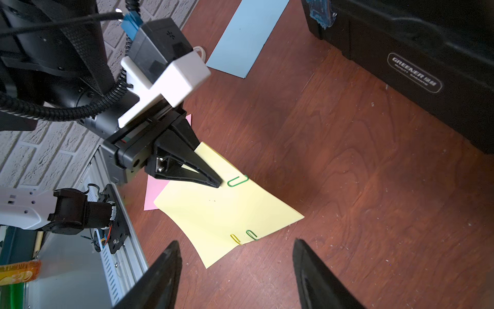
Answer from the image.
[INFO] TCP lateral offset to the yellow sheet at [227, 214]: Left 2 centimetres
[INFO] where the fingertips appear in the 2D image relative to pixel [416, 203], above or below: Below
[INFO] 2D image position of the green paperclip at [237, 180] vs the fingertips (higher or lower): Higher
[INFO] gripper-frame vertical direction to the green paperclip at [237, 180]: Down
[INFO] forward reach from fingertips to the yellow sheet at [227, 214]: 12 centimetres
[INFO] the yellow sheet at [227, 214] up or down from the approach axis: Down
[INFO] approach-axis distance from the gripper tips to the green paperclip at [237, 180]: 10 centimetres
